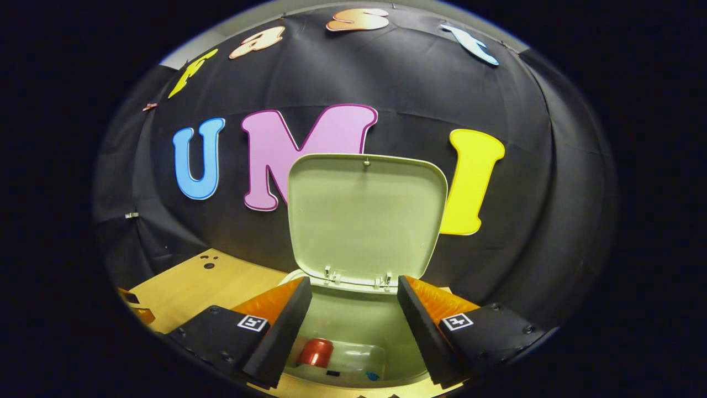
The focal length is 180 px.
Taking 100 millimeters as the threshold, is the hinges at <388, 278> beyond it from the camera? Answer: yep
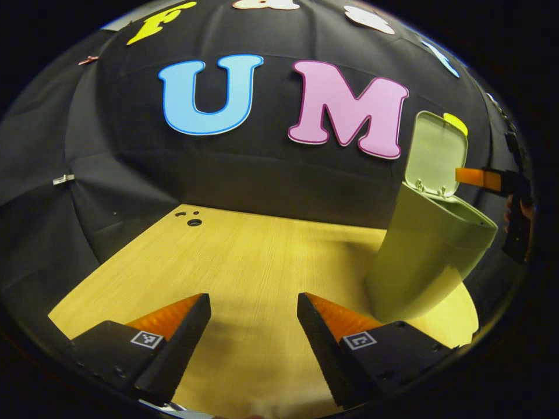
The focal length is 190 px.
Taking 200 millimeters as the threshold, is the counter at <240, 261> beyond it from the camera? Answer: yep
